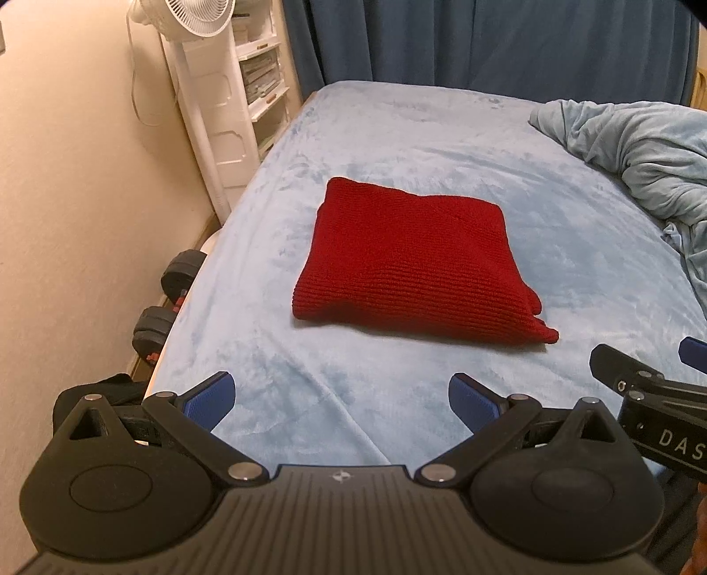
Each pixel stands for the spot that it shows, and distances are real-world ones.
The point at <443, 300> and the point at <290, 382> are 199 millimetres apart.
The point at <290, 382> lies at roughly 369 millimetres from the camera.
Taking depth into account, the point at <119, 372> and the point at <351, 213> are 797 millimetres apart.
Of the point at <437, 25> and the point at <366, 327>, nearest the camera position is the point at <366, 327>.
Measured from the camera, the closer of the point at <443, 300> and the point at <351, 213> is the point at <443, 300>.
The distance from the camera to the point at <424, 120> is 921 millimetres.
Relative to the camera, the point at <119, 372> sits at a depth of 767 millimetres.
